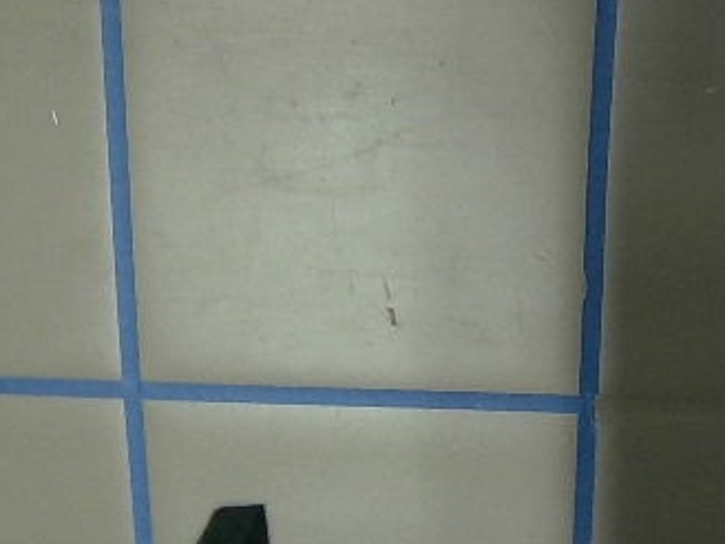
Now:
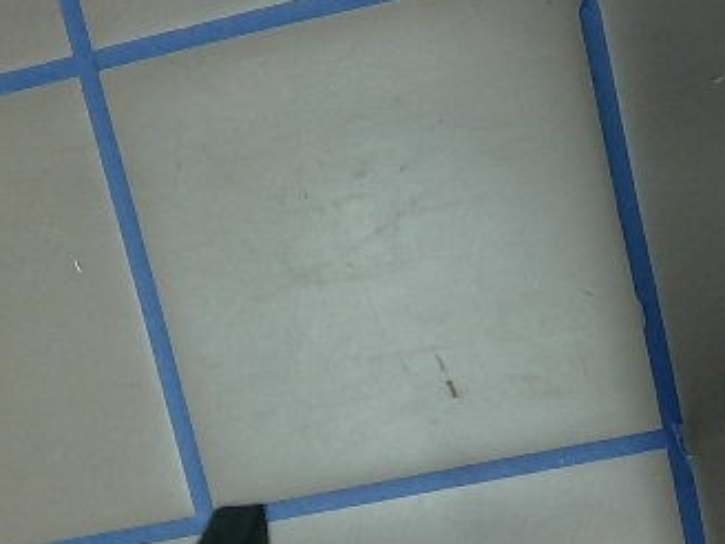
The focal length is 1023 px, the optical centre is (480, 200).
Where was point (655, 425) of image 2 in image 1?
[572, 391]
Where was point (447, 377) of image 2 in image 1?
[390, 304]
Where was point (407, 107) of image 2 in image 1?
[414, 43]
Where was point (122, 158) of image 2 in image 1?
[123, 23]
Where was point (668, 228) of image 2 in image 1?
[630, 216]
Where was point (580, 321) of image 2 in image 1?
[527, 282]
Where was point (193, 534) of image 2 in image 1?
[114, 395]
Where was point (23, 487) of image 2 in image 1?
out of view
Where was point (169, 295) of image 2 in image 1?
[140, 166]
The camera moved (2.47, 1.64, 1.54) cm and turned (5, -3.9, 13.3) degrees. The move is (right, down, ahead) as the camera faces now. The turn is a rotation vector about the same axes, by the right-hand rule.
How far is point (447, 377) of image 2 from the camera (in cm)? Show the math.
In image 1: (390, 304)
Lens distortion: small
Without the rotation = (390, 304) rotated by (-5, 3.9, -13.3) degrees = (496, 404)
Disparity in x = 496 − 447 = 49 px
Pixels from centre = 496 − 480 = 16 px
Depth = (focal length × move right − pixels from centre × move ahead) / disparity = (1023 × 2.47 − 16 × 1.54) / 49 = (2526.81 − 24.64) / 49 = 2502.17 / 49 = 51.1 cm
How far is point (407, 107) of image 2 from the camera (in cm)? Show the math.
In image 1: (414, 43)
Lens distortion: small
Without the rotation = (414, 43) rotated by (-5, 3.9, -13.3) degrees = (460, 144)
Disparity in x = 460 − 407 = 53 px
Pixels from centre = 460 − 480 = -20 px
Depth = (focal length × move right − pixels from centre × move ahead) / disparity = (1023 × 2.47 − (-20) × 1.54) / 53 = (2526.81 − (-30.8)) / 53 = 2557.61 / 53 = 48.3 cm
